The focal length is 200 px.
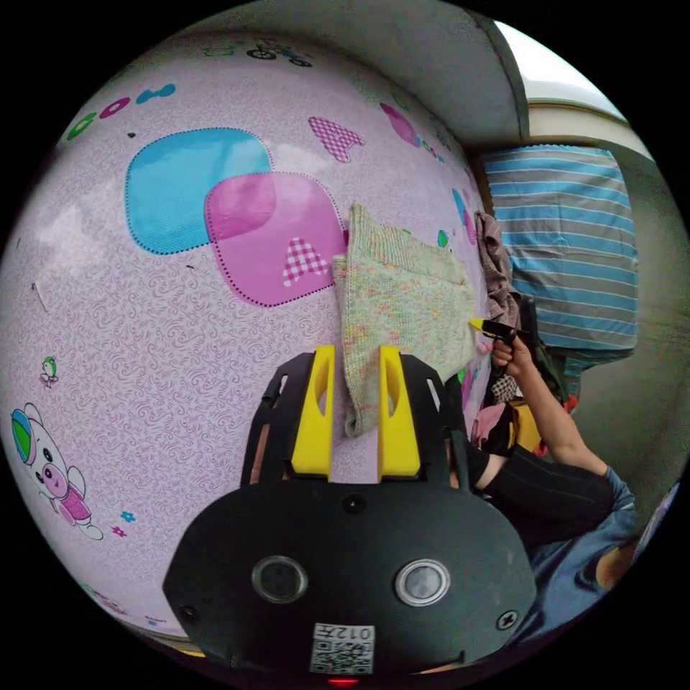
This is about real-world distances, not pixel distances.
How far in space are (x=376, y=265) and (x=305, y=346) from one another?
106 millimetres

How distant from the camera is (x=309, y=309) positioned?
6.69 inches

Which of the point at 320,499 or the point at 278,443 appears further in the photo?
the point at 278,443

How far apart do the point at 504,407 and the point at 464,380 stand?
0.47 m

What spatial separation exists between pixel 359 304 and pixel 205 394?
0.14m

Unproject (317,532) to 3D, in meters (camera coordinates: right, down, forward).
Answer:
(-0.007, 0.047, 0.039)

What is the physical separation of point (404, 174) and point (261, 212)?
0.28 m

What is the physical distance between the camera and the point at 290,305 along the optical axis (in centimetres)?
15.9

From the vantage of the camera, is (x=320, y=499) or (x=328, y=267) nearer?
(x=320, y=499)

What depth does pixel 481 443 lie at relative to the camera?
61.9cm

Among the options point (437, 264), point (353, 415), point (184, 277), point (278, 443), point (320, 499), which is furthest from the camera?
point (437, 264)

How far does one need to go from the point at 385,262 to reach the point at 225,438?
0.22 m

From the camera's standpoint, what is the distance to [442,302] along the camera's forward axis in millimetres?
279

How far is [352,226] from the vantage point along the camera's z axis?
0.17 m

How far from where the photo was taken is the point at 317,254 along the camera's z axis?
0.17 m

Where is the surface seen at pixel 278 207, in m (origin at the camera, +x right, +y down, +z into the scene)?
(-0.057, -0.121, 0.140)

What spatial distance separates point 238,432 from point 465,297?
0.43m

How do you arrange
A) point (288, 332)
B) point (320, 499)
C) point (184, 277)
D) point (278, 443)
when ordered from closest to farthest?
point (320, 499) → point (278, 443) → point (184, 277) → point (288, 332)

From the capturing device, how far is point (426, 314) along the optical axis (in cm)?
24.9

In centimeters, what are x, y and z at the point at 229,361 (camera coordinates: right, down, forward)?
(-8.4, 0.8, 13.1)

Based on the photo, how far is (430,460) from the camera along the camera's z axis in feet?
0.21

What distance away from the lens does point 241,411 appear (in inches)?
5.45

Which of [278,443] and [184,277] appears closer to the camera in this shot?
[278,443]
